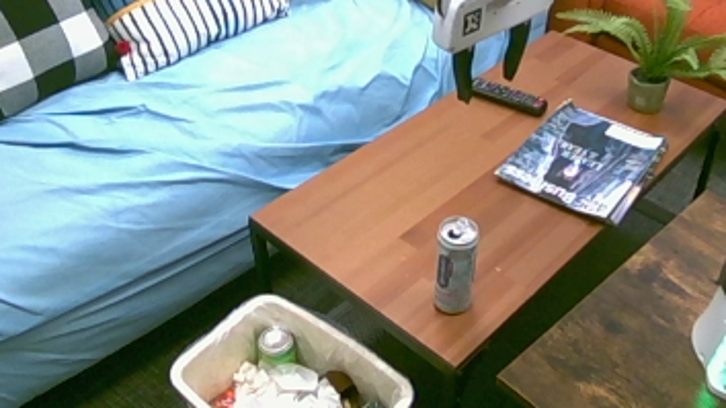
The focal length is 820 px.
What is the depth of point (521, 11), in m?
1.064
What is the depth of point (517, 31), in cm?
109.7
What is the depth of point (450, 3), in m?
0.976
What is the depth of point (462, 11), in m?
0.980
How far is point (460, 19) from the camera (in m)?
0.985
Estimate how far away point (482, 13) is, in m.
1.013
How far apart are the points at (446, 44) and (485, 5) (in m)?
0.070
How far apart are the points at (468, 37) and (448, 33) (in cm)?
3.6
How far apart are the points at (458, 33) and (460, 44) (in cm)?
1.7
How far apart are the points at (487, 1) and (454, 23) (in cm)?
5.6
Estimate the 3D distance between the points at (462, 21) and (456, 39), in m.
0.024
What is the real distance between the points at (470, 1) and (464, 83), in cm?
13.3
